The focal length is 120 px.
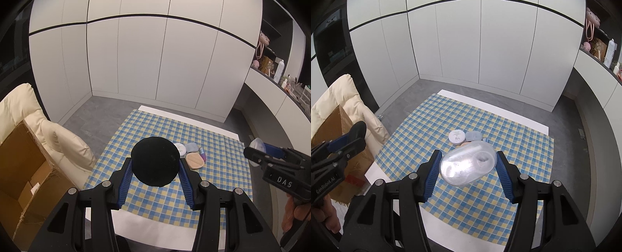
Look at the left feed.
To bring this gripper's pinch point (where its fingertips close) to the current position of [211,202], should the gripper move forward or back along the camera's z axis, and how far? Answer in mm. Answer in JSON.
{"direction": "back", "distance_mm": 76}

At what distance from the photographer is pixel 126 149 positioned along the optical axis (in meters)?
0.404

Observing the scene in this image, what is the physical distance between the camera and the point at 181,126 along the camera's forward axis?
52.1cm

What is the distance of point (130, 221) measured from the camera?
24.1 cm

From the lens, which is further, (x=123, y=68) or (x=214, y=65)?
(x=123, y=68)

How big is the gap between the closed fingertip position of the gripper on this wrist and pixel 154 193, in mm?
229

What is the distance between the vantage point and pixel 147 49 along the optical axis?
3.136ft

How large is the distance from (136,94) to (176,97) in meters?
0.475

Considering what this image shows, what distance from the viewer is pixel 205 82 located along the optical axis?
1.072 m

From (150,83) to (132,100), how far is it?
0.325 meters

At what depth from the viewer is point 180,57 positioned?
95.8 centimetres

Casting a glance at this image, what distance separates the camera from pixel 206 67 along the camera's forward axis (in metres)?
0.956

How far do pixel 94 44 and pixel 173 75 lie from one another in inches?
38.27

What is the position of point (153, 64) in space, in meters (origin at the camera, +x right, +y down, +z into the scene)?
(-0.006, -0.667, 1.057)

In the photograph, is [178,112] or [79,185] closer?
[79,185]

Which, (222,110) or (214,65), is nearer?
(214,65)

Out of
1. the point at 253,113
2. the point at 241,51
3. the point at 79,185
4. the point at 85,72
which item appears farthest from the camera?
the point at 253,113

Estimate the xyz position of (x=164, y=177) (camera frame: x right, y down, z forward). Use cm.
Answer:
(1.0, 4.7, 11.4)

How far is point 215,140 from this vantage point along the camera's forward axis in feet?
1.578

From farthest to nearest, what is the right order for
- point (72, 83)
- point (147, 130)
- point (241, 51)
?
point (72, 83) > point (241, 51) > point (147, 130)

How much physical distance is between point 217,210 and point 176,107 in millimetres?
1375

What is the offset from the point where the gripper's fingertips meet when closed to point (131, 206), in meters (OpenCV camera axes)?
(-0.064, 0.170, 0.143)

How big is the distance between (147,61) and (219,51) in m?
0.719

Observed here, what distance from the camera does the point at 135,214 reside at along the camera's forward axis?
0.846 feet

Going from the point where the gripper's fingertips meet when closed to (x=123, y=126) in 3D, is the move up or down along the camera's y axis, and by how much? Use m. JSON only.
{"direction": "up", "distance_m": 0.052}

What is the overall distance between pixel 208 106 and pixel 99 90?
1387 mm

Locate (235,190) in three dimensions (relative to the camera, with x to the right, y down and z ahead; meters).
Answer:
(0.055, 0.041, 0.061)
